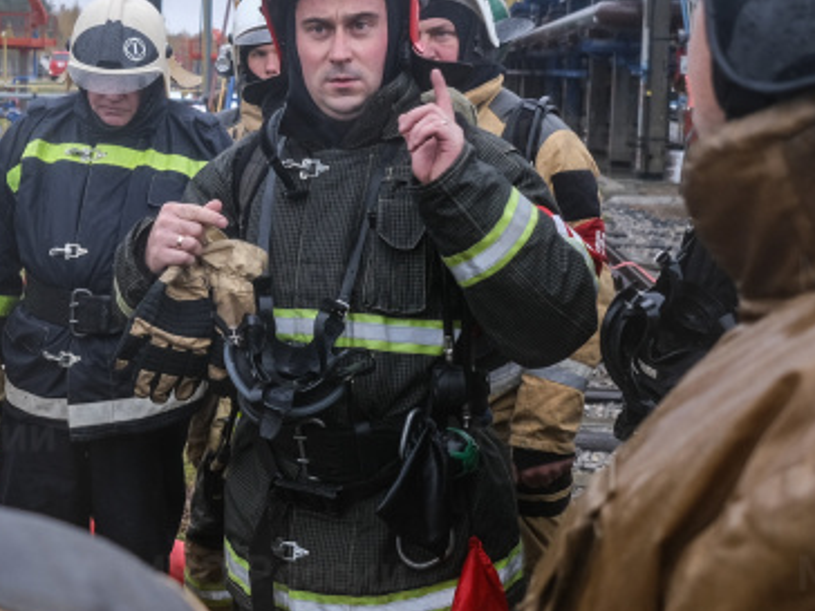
distance camera the surface at (330, 397)
a: 0.93 m
b: 1.42 m
Answer:
b: 1.42 m
Which is at a greater distance from the camera, the breathing apparatus harness near (328, 381) or the black trousers near (97, 482)?
a: the black trousers
b: the breathing apparatus harness
Answer:
a: the black trousers
depth of the brown leather glove near (169, 336)
a: 1.58 m
b: 1.08 m
c: 0.74 m
d: 2.30 m
Answer:
a: 1.58 m
Say whether the surface at (312, 600) is located less than 1 m from the camera that shot this.
a: Yes
b: No
Answer:
b: No
